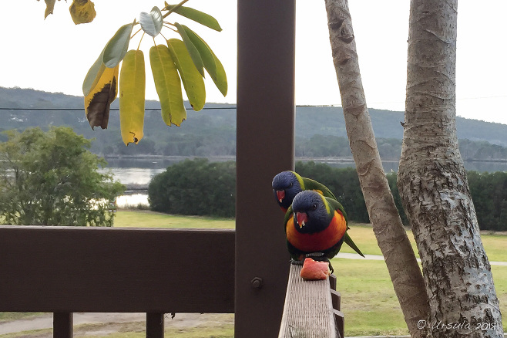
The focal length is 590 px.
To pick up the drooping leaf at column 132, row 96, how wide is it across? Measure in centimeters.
about 4.4 centimetres
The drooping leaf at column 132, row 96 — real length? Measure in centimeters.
about 17.2 centimetres
